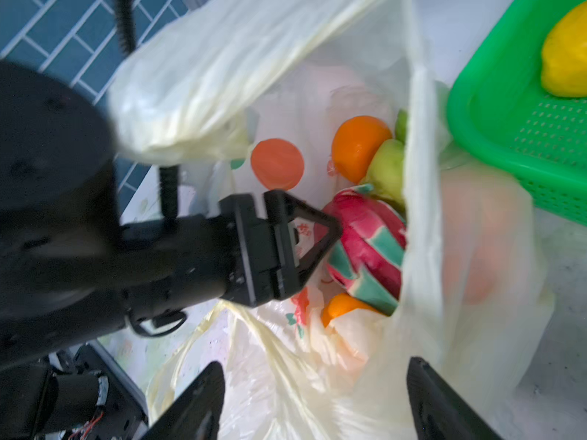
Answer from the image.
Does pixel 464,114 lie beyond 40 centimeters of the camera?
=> no
